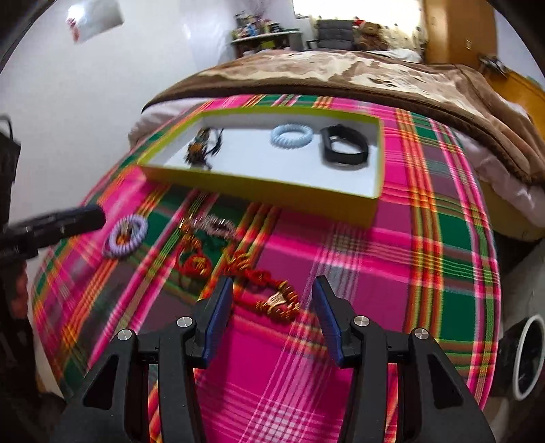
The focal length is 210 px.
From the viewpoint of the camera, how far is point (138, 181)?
256 millimetres

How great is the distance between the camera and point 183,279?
0.152 meters

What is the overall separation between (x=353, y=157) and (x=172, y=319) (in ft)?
0.704

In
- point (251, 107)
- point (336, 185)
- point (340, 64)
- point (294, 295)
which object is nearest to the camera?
point (294, 295)

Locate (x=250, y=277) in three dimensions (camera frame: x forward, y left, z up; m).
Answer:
(0.140, 0.014, -0.033)

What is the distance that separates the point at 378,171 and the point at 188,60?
205.8cm

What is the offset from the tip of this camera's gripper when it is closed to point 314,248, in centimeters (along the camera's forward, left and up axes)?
(2.2, -3.1, 2.2)

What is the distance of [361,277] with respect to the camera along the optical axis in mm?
131

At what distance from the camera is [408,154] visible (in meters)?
0.198

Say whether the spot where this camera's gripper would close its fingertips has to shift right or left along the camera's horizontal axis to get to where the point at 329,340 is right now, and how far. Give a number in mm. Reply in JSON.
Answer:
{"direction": "right", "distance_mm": 24}

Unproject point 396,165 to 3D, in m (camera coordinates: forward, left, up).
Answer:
(0.190, -0.136, 0.069)

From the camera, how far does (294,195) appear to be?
156mm

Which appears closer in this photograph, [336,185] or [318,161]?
[336,185]

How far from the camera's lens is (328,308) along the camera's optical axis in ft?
0.284

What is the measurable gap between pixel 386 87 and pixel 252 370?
881 millimetres

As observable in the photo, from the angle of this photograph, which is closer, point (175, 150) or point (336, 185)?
point (336, 185)

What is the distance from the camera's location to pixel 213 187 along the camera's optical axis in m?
0.191

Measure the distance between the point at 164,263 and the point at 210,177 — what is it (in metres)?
0.086

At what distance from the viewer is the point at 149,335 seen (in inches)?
2.73

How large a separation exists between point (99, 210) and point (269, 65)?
106.0 cm

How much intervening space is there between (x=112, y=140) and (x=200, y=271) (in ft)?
5.020

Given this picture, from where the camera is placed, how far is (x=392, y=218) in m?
0.153

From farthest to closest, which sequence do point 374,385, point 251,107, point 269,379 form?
point 251,107 > point 269,379 > point 374,385

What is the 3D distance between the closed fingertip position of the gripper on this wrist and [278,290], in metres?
0.008

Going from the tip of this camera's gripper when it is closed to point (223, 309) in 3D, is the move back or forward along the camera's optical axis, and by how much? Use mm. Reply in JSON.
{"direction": "back", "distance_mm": 34}

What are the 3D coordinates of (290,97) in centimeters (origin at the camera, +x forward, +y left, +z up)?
(34.5, -3.8, 25.2)

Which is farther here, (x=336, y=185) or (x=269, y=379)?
(x=336, y=185)
